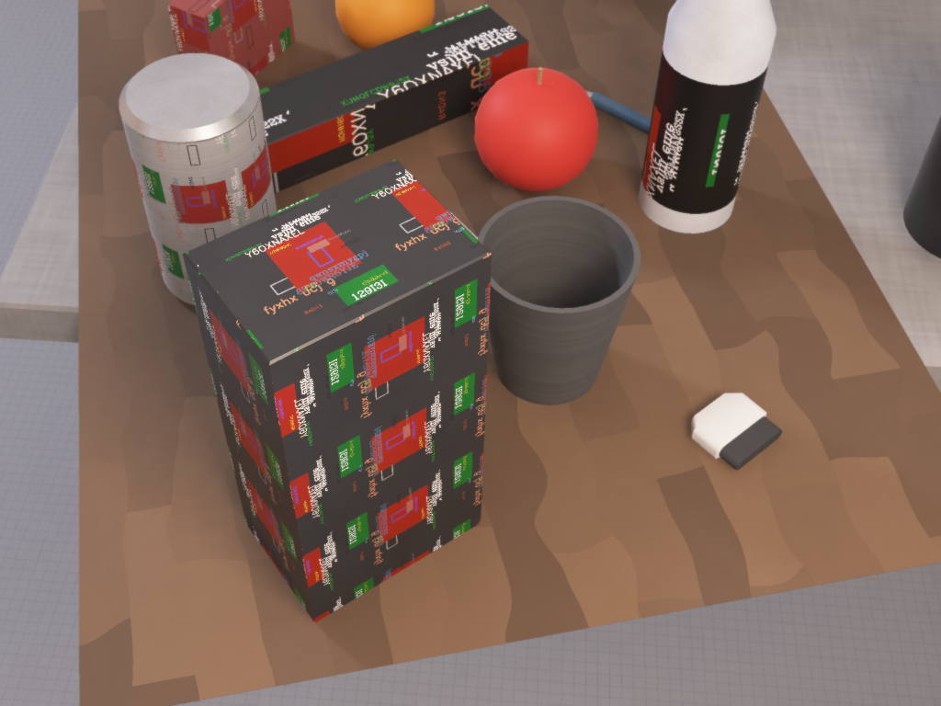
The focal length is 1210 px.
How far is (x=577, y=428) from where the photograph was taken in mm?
600

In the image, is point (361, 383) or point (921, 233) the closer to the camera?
point (361, 383)

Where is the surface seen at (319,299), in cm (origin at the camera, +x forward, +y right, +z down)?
(41.1, -5.1, -1.8)

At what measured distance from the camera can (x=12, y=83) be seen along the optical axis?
1.86m

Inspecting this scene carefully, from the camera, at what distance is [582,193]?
0.71 metres

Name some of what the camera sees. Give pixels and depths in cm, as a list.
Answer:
- can (197, 154): 56.2 cm

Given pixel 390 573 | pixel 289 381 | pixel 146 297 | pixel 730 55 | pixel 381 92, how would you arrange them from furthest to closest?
pixel 381 92 > pixel 146 297 > pixel 730 55 > pixel 390 573 > pixel 289 381

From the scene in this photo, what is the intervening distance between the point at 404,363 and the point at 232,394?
0.07 metres

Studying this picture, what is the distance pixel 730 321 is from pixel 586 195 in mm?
121

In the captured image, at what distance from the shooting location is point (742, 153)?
65.9 cm

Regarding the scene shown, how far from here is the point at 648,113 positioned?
29.89 inches

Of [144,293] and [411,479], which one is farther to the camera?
[144,293]

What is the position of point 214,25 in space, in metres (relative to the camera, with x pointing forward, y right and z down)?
(0.717, -0.152, -0.194)

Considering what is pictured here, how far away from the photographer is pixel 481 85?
0.75m

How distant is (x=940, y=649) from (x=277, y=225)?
3.517 ft

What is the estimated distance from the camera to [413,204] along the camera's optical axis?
442 mm

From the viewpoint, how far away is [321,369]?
1.349ft

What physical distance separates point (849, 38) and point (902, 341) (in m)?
0.27
